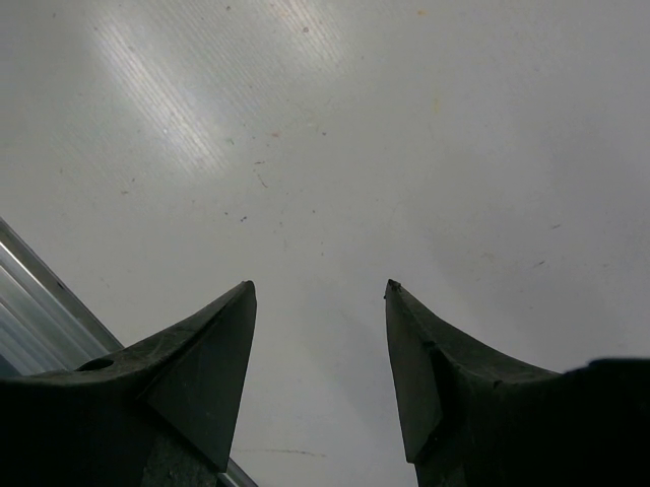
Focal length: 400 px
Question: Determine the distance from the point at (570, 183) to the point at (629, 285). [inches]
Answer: about 4.6in

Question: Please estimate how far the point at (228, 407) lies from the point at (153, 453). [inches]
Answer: about 1.7in

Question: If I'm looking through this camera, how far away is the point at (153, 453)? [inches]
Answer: about 2.7in

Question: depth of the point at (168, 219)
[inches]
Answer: about 14.2in

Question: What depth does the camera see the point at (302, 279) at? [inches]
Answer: about 14.6in

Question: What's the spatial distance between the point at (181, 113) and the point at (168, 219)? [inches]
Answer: about 3.7in

